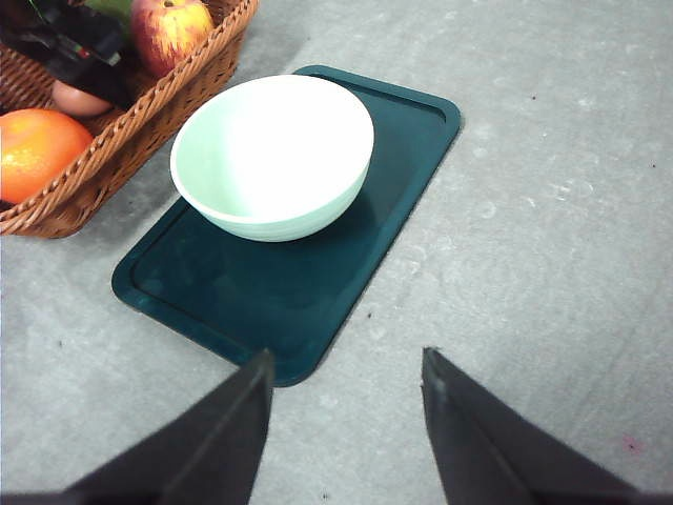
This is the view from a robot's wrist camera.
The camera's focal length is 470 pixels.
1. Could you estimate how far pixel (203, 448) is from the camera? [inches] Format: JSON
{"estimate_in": 3.1}
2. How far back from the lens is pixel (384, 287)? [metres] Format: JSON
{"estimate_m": 0.317}
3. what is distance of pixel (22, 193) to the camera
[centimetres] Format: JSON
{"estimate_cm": 32.3}
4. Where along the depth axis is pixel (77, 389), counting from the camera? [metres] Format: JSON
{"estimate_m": 0.298}
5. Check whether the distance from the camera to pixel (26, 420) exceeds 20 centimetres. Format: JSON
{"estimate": true}
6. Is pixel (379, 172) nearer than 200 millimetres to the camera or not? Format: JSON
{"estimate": false}
